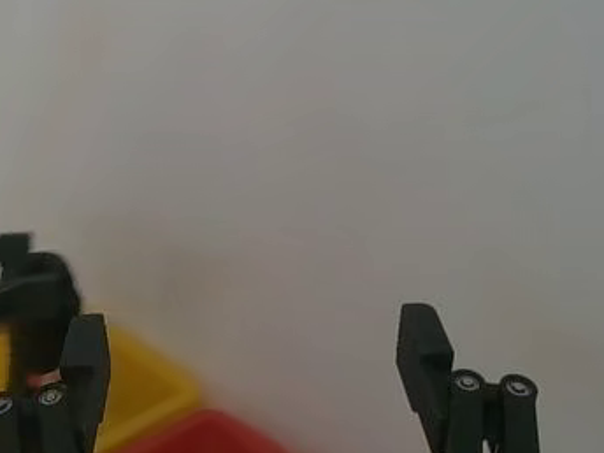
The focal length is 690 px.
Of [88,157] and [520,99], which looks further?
[88,157]

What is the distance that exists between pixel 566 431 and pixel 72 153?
0.401m

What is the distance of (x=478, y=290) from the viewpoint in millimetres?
367

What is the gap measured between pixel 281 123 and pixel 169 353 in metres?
0.219

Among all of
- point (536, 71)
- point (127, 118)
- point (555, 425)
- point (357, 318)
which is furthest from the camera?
point (127, 118)

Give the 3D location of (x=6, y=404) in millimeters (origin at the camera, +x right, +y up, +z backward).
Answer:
(-61, -37, -140)

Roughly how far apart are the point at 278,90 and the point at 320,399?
19.4 centimetres

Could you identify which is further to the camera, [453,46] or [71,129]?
[71,129]

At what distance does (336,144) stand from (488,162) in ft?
0.285

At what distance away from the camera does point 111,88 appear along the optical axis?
0.500 metres

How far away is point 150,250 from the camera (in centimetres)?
51.6

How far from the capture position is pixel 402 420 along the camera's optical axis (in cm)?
41.0

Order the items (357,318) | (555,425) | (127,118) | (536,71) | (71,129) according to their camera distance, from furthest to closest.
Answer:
(71,129) > (127,118) > (357,318) > (555,425) > (536,71)

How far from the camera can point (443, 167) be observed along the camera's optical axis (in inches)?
14.22

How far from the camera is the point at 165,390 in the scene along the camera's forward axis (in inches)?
19.78

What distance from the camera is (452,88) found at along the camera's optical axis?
34.8 centimetres

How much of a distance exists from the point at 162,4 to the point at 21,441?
1.218 feet

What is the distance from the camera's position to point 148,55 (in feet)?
1.538

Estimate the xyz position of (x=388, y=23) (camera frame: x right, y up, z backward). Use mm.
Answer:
(45, 105, -360)

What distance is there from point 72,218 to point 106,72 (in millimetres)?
139

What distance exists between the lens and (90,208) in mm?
551

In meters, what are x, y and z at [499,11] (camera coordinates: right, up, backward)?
(0.091, 0.100, -0.328)

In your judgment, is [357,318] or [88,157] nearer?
[357,318]
